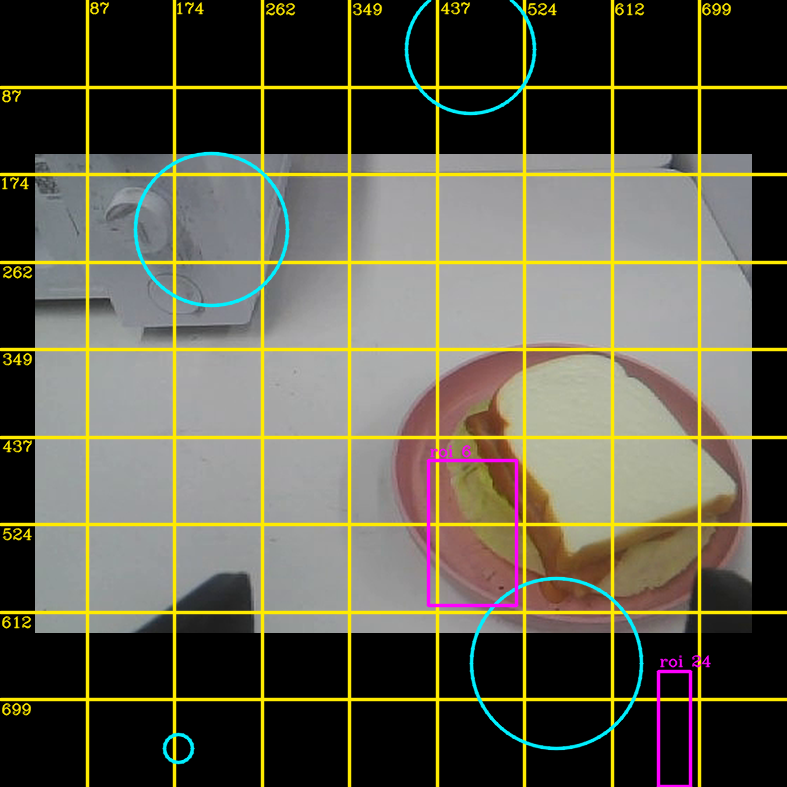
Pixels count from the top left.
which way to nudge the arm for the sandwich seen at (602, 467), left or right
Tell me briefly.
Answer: Going by the photo, right.
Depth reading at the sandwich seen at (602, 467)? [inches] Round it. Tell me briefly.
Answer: I'd say 15 in.
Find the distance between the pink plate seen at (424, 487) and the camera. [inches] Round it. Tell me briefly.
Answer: Approximately 17 in.
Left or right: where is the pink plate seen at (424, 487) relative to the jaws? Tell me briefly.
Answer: I'd say left.
